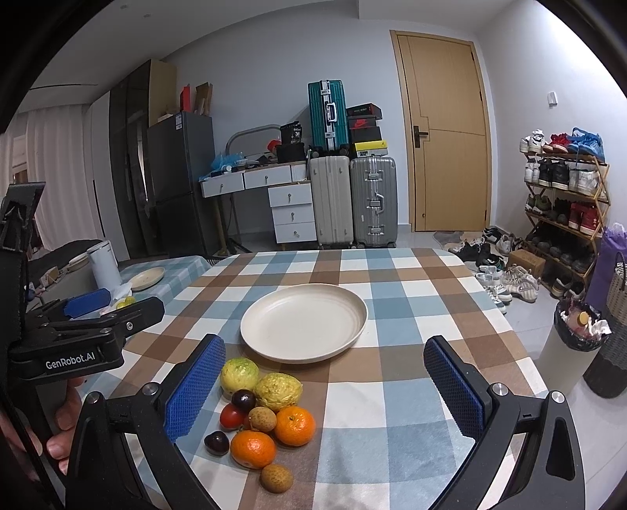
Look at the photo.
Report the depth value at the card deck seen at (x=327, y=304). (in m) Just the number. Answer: no card deck in view
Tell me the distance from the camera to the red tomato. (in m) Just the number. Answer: 0.21
